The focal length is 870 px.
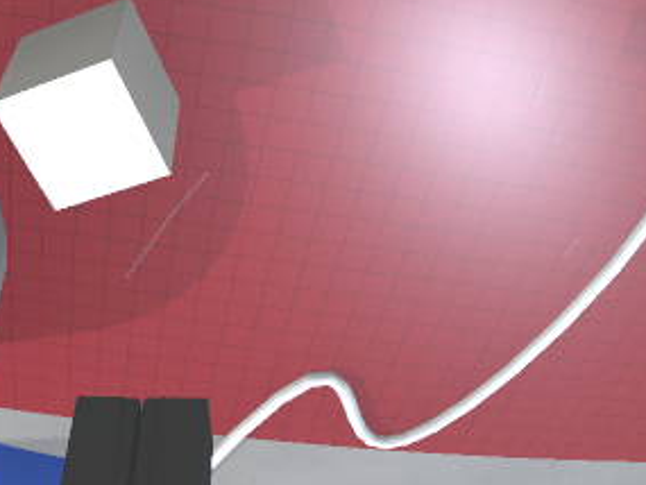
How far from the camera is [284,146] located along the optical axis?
0.653 ft

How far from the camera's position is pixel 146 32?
177 millimetres

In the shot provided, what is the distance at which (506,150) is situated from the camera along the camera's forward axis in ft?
0.669

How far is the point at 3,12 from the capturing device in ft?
0.563

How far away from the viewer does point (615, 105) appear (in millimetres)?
197

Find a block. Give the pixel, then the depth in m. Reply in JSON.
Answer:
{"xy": [89, 105], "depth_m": 0.157}

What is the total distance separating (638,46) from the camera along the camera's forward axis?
18.7 centimetres
